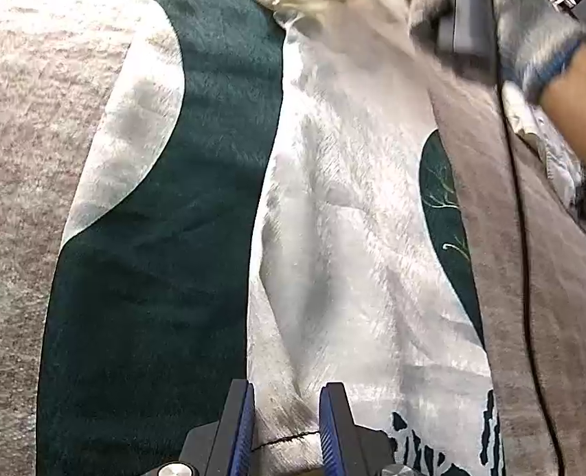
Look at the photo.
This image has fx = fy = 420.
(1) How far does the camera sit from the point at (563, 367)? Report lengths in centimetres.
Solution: 25.7
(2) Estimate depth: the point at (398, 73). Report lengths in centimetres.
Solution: 34.6
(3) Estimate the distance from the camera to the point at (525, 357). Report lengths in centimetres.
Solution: 23.4
